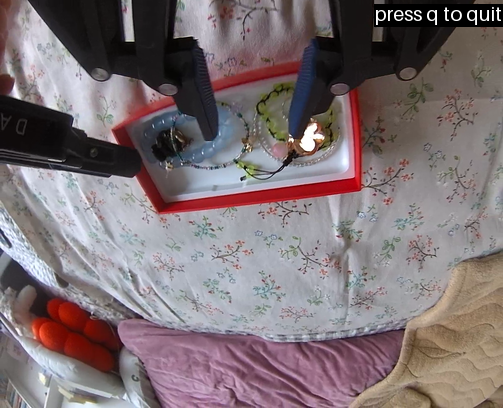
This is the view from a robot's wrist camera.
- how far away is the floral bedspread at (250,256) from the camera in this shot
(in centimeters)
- 30 centimeters
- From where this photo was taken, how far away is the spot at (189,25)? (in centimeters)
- 14 centimeters
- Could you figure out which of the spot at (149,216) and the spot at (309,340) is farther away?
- the spot at (309,340)
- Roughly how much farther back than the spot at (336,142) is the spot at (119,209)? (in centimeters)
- 13 centimeters
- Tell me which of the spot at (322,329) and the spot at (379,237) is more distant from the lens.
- the spot at (322,329)
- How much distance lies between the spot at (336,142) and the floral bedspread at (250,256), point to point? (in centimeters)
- 20 centimeters
